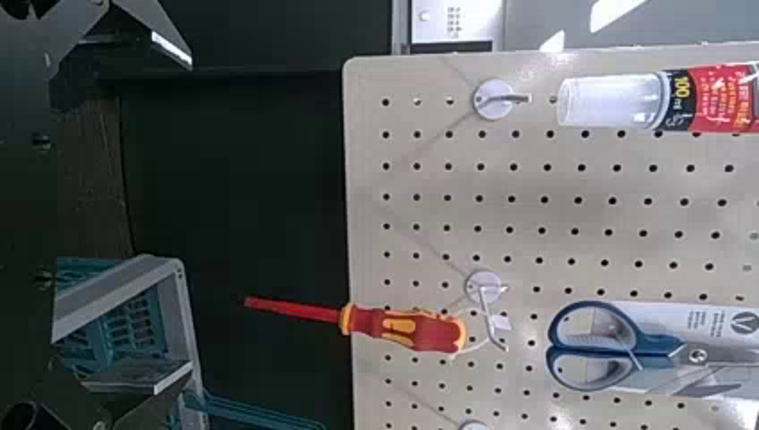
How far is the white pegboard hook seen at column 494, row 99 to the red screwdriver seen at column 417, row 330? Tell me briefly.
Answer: About 20.4 cm, straight-line.
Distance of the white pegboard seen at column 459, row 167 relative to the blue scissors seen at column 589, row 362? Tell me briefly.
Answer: The distance is about 18.9 cm.
